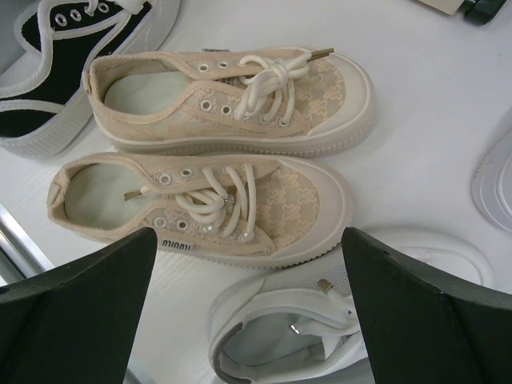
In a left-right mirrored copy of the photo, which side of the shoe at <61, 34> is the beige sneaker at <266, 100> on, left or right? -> left
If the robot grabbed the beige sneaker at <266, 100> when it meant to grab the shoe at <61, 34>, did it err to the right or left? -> right
